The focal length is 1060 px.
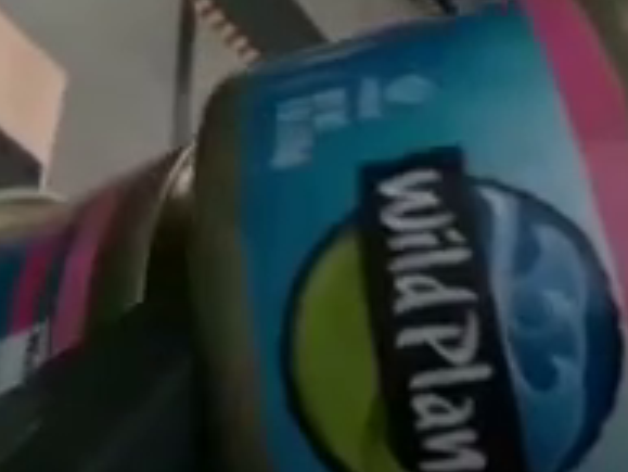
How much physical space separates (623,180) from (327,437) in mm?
31

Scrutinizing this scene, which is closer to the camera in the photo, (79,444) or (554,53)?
(79,444)

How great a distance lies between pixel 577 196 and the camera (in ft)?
0.277

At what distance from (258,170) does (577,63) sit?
0.030 meters

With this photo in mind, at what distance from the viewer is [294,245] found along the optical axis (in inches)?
3.47

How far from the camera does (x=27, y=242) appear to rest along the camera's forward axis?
0.405ft

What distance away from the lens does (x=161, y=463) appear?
82 millimetres

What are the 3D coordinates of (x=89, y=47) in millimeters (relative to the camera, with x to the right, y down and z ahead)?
(-461, -394, 2195)

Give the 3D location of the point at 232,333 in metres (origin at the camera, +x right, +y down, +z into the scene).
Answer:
(-0.006, 0.008, 0.088)

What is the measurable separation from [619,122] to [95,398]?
4.7 cm

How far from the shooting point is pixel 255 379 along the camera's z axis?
8.7 cm

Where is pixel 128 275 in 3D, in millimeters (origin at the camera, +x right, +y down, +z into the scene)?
(-18, 4, 109)

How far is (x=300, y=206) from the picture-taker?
0.089 m

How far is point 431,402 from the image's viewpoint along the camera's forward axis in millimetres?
83

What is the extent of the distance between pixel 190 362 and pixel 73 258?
1.28 inches

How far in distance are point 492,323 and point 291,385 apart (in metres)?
0.017

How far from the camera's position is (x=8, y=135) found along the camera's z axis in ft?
2.057

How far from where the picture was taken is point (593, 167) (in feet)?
0.279
